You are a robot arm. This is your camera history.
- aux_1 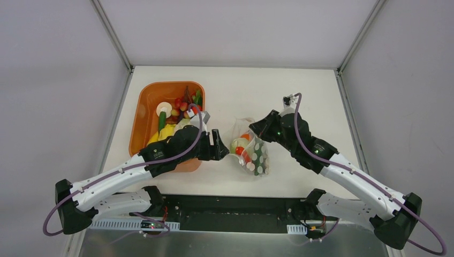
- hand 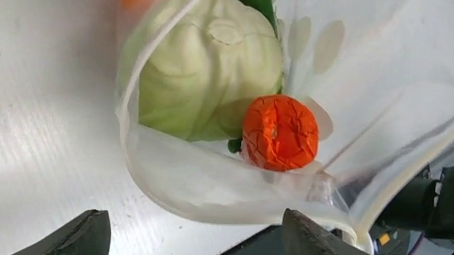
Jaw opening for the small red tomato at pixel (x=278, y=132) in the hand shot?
Approx. 3.7 cm
